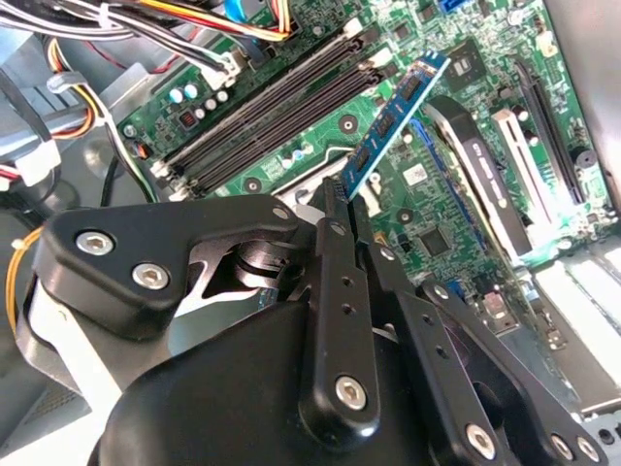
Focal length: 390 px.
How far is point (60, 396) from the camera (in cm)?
20.4
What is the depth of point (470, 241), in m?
0.273
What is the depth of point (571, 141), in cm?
23.4
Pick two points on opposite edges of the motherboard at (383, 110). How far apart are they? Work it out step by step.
True size ≈ 27.4 cm
Opposite edges: (213, 40), (610, 204)
Apparent size = √((610 - 213)² + (204 - 40)²) = 430 px
